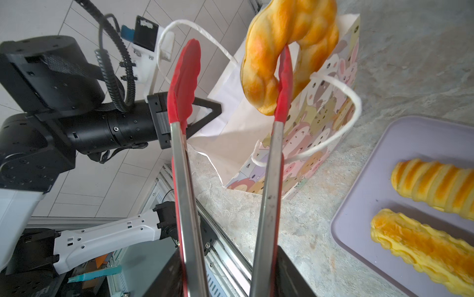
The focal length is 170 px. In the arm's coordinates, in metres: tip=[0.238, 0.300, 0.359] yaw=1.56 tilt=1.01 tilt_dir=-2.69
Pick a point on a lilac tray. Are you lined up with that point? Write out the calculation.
Lilac tray: pixel (415, 142)
Going straight down, the gripper lands at: (226, 256)
Offset right in the picture ≈ 0.190 m
Offset up in the picture ≈ 0.153 m
Picture right, in the arm's axes = (cos(yaw), sin(yaw)) = (cos(1.56), sin(1.56)) = (0.011, 1.000)
Picture up, in the arm's axes = (-sin(yaw), cos(yaw)) = (-1.000, 0.011)
Move = offset right · picture right + offset up · picture up = 0.190 · (0.011, 1.000) + 0.153 · (-1.000, 0.011) = (-0.151, 0.192) m
Goal = tip + move = (0.238, 0.300) + (-0.151, 0.192) = (0.087, 0.492) m
Length of the move = √((-0.151)² + 0.192²) = 0.244 m
Lined up (within 0.02 m)? 0.244 ≥ 0.02, so no
